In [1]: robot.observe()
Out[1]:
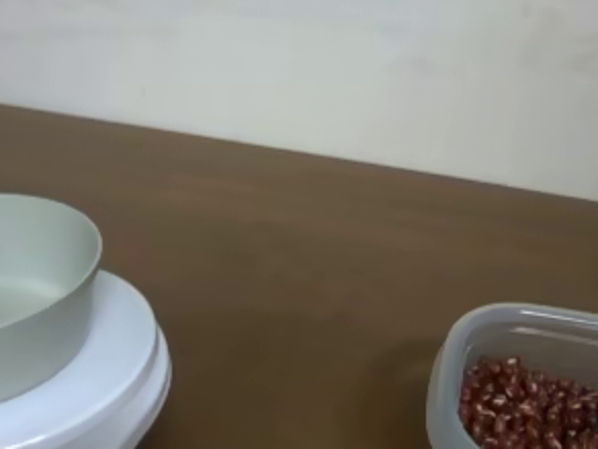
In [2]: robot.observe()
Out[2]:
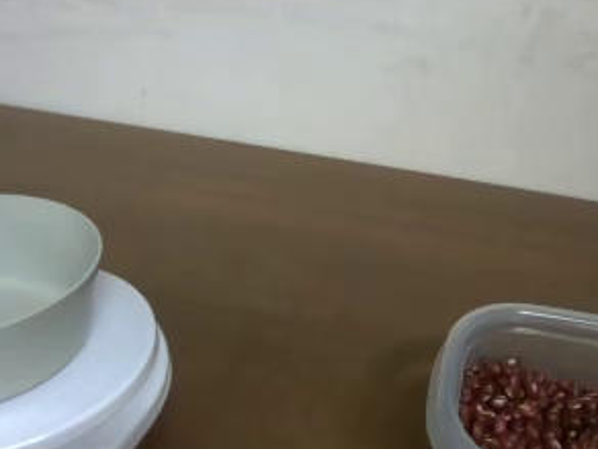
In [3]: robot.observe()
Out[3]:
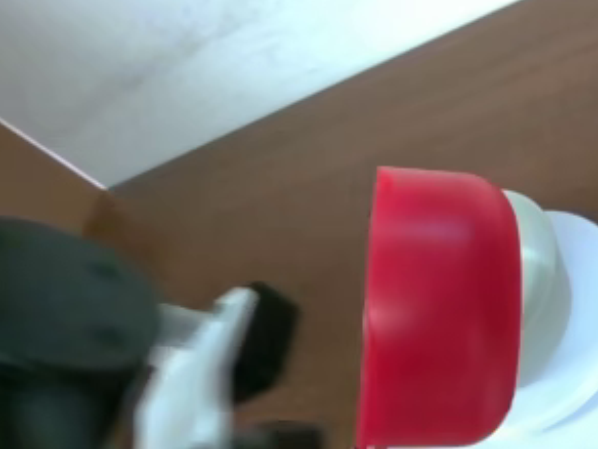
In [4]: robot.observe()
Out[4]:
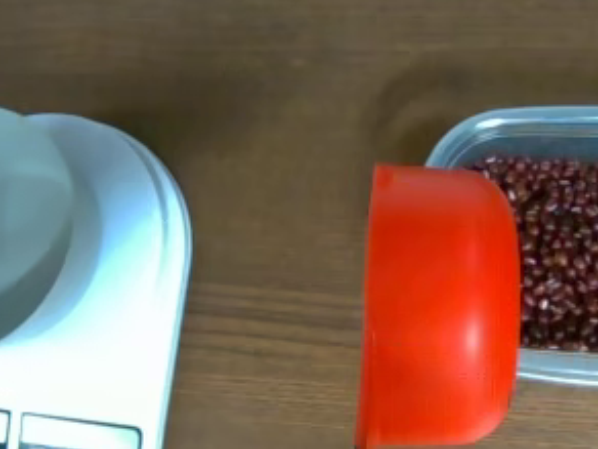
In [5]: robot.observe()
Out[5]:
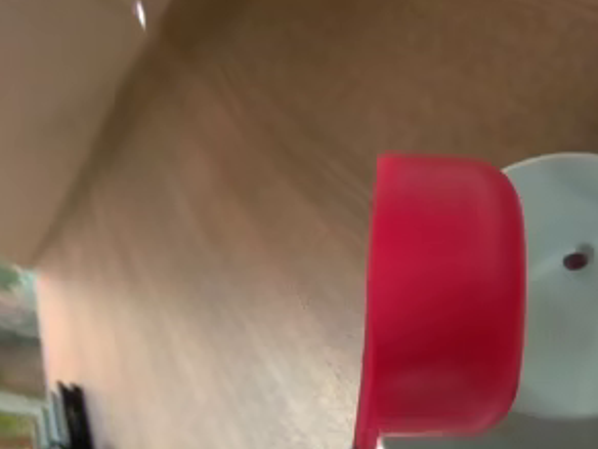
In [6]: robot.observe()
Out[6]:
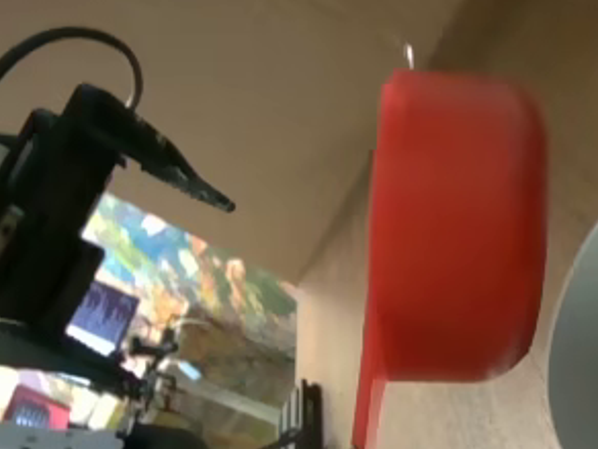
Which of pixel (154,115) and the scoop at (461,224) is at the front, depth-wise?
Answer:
scoop at (461,224)
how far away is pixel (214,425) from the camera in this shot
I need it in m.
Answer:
2.474
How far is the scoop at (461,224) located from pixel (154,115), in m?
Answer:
0.944
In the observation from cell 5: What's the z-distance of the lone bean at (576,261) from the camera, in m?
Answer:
0.229
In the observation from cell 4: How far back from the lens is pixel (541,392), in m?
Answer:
0.325
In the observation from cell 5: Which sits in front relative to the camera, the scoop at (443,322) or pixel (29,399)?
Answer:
scoop at (443,322)
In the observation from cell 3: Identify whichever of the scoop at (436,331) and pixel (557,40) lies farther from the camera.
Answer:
pixel (557,40)
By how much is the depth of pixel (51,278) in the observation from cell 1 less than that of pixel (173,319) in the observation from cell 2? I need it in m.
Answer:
0.060
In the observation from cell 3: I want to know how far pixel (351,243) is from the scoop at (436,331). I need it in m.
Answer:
0.494
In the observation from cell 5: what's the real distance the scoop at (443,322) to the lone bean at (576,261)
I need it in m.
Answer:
0.156
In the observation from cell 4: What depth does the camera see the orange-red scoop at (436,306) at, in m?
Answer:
0.092
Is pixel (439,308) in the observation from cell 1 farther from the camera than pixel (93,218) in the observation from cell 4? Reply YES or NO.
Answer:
YES
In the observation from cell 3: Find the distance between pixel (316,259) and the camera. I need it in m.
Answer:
0.606
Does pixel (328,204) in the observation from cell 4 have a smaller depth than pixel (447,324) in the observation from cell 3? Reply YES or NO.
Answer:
NO
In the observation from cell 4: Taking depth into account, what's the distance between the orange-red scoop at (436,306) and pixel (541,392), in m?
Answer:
0.267
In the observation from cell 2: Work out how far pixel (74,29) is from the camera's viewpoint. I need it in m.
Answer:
0.662
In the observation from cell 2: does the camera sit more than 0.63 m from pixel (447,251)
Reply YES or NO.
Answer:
NO
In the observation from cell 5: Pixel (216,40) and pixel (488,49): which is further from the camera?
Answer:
pixel (216,40)
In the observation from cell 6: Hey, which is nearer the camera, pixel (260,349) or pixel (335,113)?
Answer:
pixel (335,113)
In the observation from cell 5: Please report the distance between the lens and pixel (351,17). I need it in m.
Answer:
0.515
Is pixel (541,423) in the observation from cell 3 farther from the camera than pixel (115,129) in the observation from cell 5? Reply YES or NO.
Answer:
NO
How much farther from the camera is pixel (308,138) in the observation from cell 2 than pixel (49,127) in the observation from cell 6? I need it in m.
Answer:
0.304
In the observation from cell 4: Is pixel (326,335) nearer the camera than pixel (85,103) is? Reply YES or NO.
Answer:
YES
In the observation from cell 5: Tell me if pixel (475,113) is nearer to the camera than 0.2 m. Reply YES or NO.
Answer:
NO
